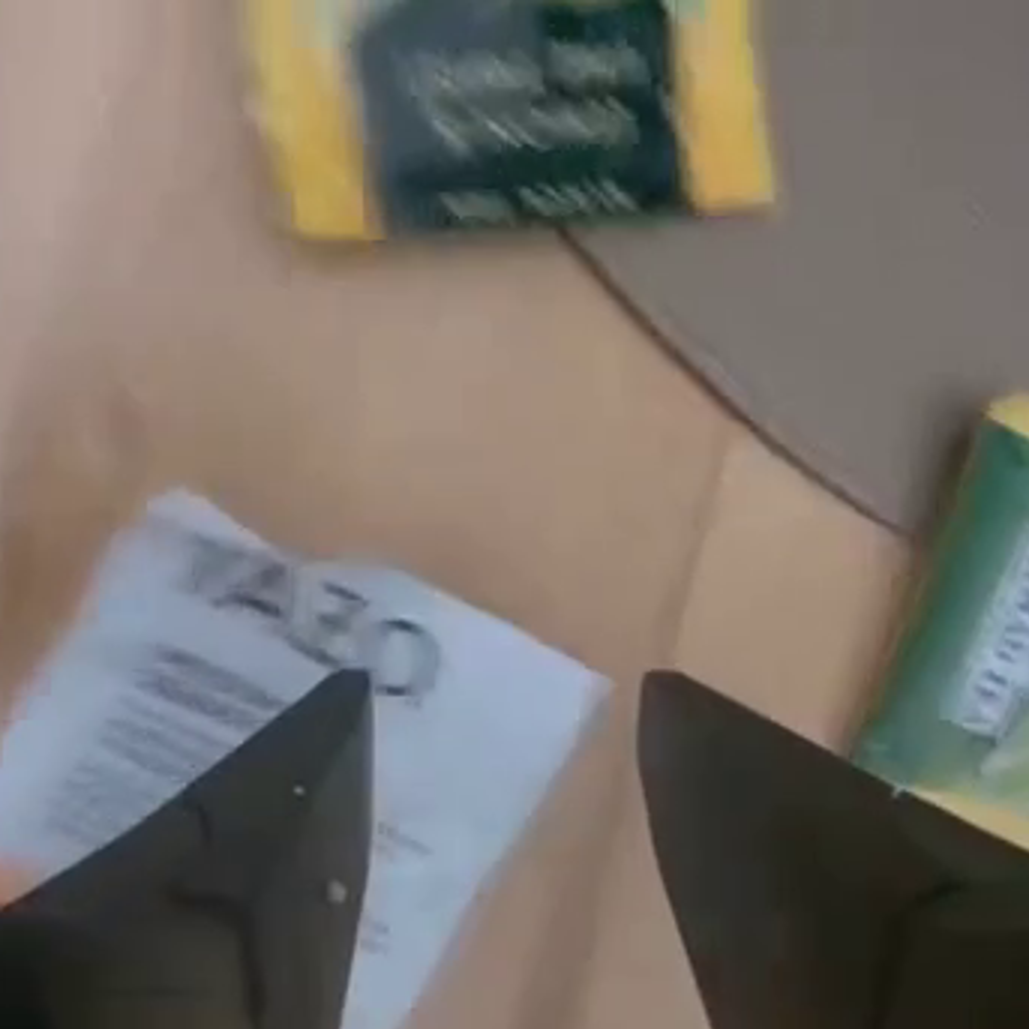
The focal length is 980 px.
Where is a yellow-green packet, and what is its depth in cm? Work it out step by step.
Pixel: (466, 115)
Opposite edges: (259, 120), (763, 120)
Size in pixels = 763 - 259 = 504 px
Actual size ~ 6.7 cm
Distance from the camera = focal length * actual size / size in pixels = 980 * 6.7 / 504 = 13.0 cm
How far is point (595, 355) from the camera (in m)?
0.133
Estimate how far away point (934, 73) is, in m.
0.139
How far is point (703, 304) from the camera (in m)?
0.135
